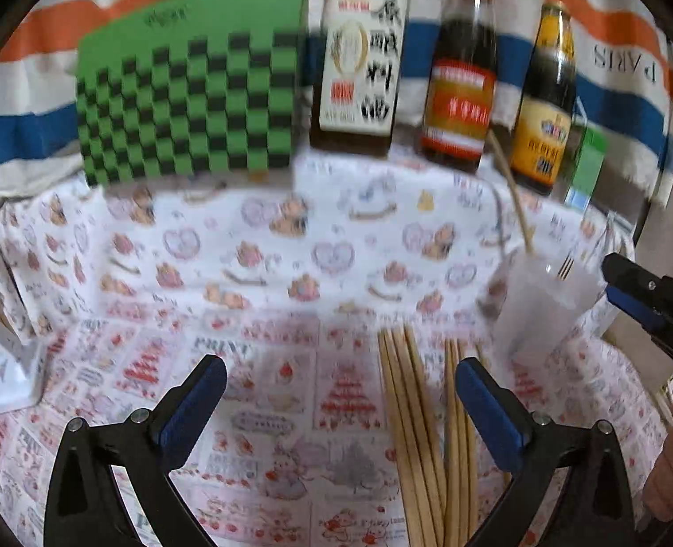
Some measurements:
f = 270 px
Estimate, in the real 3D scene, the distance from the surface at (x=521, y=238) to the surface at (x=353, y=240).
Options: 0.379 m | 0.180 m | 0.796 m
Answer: 0.180 m
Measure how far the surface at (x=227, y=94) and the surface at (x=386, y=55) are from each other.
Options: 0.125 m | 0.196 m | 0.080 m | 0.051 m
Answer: 0.125 m
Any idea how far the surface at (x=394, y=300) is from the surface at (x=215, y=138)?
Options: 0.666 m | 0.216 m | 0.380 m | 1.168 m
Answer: 0.216 m
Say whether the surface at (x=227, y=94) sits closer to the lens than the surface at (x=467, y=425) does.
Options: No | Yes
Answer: Yes
